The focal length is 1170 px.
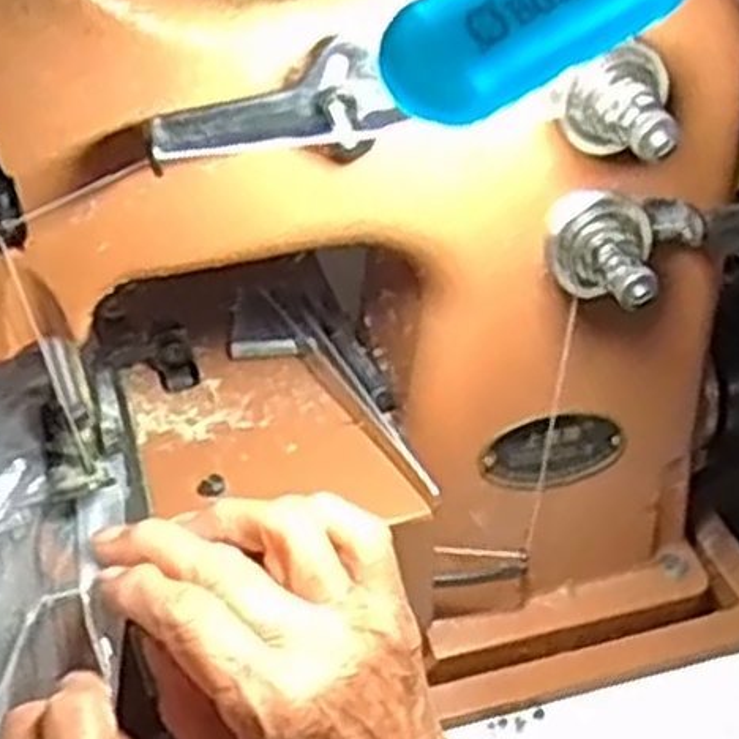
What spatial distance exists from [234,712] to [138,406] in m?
0.147

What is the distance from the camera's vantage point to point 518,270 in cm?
37.1

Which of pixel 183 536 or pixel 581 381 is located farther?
pixel 581 381

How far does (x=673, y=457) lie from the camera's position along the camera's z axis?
0.456 metres

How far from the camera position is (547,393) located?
39.9cm

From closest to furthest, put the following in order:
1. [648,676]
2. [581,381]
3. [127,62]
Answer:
1. [127,62]
2. [581,381]
3. [648,676]

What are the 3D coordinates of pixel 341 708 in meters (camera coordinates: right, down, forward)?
(-0.008, 0.102, 0.344)

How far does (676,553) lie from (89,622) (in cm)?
24.3

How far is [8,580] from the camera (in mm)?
397

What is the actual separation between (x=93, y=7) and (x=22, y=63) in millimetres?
24

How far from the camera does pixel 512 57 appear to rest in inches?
9.27

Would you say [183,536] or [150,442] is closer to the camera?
[183,536]

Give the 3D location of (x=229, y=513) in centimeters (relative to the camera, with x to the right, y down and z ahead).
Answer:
(-4.5, 4.7, 37.7)

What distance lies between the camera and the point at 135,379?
1.521ft

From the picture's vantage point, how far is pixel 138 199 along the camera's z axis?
1.112 feet

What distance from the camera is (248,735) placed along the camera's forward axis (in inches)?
13.31

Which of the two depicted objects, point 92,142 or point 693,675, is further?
point 693,675

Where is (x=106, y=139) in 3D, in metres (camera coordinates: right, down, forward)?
(-0.072, -0.062, 0.325)

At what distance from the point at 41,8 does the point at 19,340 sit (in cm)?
9.9

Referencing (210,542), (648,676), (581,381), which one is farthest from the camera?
(648,676)

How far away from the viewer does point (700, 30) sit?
0.348 meters

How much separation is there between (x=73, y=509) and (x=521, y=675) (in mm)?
184

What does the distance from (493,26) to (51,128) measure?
0.450ft
